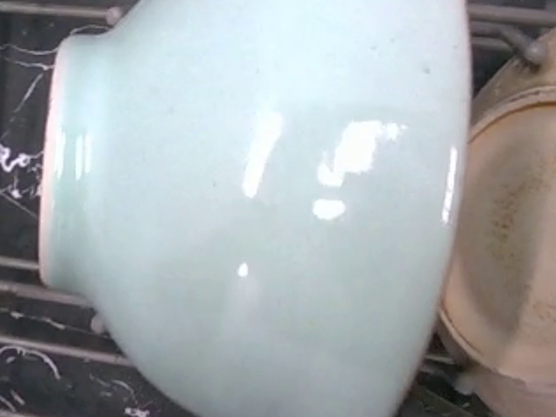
Looking at the surface at column 312, row 338 and the surface at column 500, row 261, the one further back is the surface at column 500, row 261.
From the viewpoint of this photo, the surface at column 2, row 238 is 29.5 cm away.
Looking through the camera, the surface at column 438, row 192 is about 11.0 cm away.
The surface at column 245, row 99 is at a depth of 11.4 cm.
In camera coordinates, the surface at column 55, row 343 has a depth of 29.5 cm.
The camera's distance to the surface at column 131, row 412 comes out to 29.5 cm.
